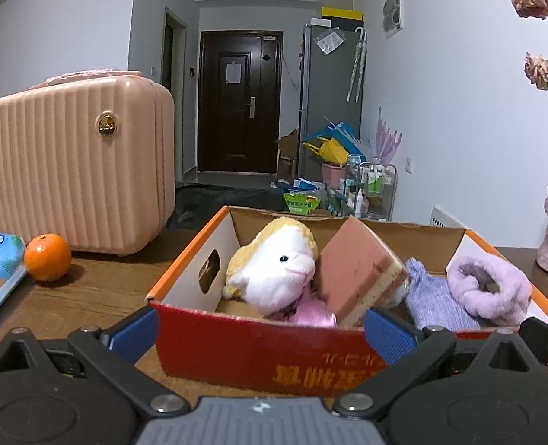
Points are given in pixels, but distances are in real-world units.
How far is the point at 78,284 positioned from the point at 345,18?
3.120m

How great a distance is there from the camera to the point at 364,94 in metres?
2.670

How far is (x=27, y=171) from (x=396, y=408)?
0.468m

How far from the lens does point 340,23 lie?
2561mm

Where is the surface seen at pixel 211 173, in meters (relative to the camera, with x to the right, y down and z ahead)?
(-0.915, -0.718, 4.667)

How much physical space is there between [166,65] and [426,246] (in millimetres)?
3755

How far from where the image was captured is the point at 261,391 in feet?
0.701

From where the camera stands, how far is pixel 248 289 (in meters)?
0.242

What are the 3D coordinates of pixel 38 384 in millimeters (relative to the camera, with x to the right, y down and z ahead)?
(-53, 37, 52)

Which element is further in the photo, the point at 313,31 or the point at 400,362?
the point at 313,31

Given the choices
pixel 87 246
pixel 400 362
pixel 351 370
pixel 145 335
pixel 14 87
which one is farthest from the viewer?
pixel 14 87

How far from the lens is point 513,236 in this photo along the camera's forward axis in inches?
31.96

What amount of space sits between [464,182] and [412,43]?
3.218ft

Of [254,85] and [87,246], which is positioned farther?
[254,85]

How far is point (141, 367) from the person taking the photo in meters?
0.226

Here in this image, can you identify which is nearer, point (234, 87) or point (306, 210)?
point (306, 210)

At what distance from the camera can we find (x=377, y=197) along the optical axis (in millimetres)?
1844

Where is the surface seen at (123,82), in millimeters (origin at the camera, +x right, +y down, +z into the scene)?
(-171, -161, 317)

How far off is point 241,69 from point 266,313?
15.196 feet

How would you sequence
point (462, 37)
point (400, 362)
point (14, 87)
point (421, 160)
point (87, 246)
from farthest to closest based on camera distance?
point (14, 87) → point (421, 160) → point (462, 37) → point (87, 246) → point (400, 362)

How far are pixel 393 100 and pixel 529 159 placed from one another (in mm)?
1361

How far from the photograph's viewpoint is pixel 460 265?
29.1cm

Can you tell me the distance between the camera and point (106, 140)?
13.13 inches
